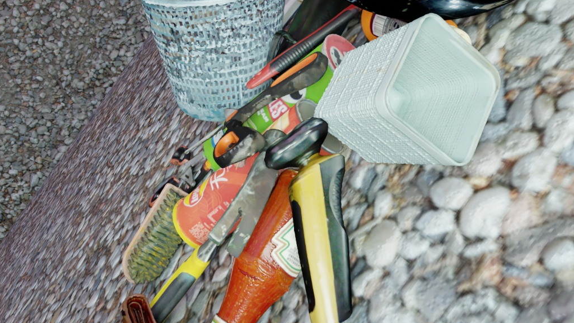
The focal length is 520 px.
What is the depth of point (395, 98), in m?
0.385
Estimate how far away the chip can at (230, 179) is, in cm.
57.8
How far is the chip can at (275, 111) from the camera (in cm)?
62.8
